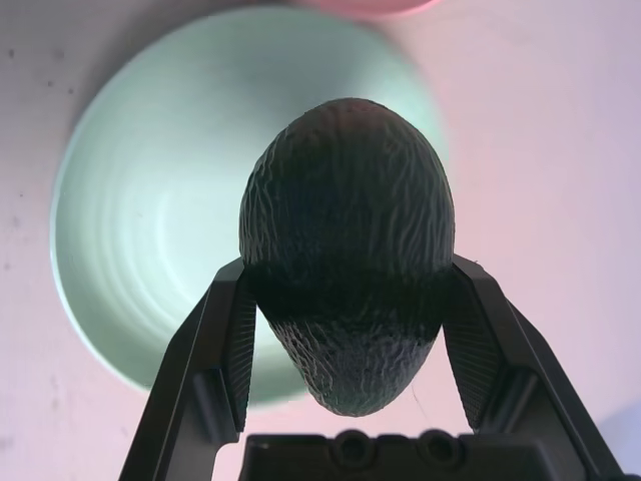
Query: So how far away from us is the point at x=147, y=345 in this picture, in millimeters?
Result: 186 mm
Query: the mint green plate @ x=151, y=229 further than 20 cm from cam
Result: no
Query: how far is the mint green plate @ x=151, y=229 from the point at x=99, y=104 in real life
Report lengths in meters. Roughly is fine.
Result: 0.05 m
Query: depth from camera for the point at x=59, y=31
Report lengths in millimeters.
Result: 135 mm
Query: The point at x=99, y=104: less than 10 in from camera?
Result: yes
